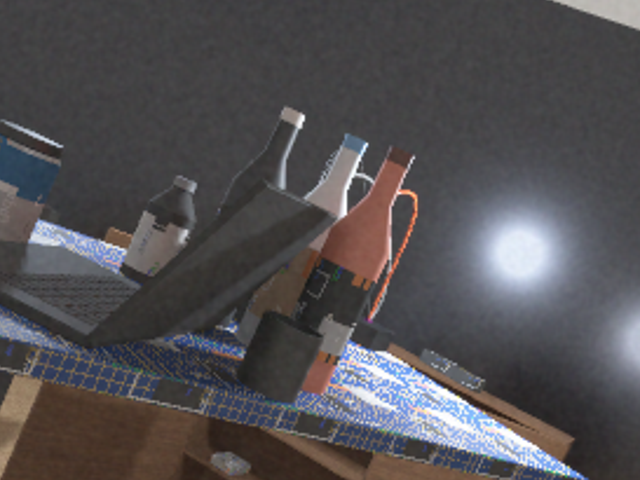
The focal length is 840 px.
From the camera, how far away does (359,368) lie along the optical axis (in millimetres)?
1305

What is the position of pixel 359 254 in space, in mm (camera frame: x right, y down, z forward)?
(46, 18, 966)

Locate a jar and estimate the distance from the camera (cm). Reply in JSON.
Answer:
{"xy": [10, 183], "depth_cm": 100.6}

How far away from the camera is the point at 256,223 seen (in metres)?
0.800

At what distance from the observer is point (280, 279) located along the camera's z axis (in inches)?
42.43

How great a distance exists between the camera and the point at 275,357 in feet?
2.838

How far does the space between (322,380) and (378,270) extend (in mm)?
146

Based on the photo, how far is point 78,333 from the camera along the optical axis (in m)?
0.749

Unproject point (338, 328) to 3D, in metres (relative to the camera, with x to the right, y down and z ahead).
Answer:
(0.022, 0.105, 0.974)

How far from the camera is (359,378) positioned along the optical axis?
122.3 centimetres

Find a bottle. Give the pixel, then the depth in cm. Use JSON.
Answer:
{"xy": [350, 270], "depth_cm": 96.7}

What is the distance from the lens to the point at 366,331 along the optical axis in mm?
1557

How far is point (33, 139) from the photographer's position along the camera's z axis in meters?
1.009

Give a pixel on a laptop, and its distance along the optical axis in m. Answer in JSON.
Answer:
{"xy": [92, 291], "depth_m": 0.930}
